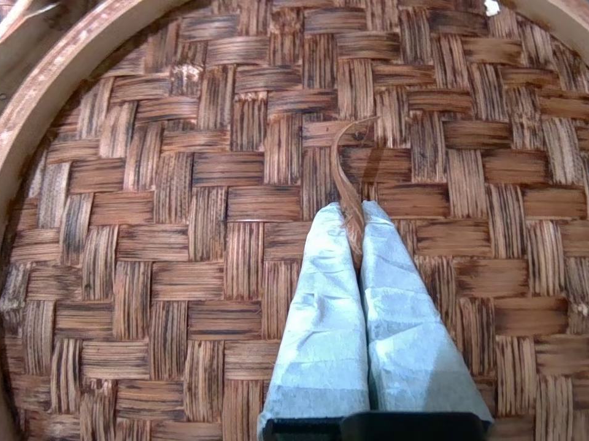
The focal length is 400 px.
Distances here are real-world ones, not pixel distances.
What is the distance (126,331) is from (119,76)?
0.105m

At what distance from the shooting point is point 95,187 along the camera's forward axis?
0.533ft

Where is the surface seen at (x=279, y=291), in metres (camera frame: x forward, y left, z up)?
(0.144, 0.005, -0.026)

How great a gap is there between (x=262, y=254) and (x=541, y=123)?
118 millimetres

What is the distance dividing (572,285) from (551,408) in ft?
0.139

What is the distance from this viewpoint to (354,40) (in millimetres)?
160

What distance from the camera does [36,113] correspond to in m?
0.163

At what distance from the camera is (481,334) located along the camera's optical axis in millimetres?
133

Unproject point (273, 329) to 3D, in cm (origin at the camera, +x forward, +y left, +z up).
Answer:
(14.2, 0.7, -3.9)

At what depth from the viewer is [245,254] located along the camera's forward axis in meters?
0.149

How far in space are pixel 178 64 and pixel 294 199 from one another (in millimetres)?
77

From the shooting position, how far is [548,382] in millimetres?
127

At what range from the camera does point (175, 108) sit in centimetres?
16.5

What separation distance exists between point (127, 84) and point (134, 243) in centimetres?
6.8

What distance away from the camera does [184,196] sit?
0.513ft

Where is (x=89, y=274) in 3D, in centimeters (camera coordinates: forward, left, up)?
(15.5, 7.8, -2.1)

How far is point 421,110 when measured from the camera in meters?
0.151

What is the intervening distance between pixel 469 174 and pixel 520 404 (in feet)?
0.267
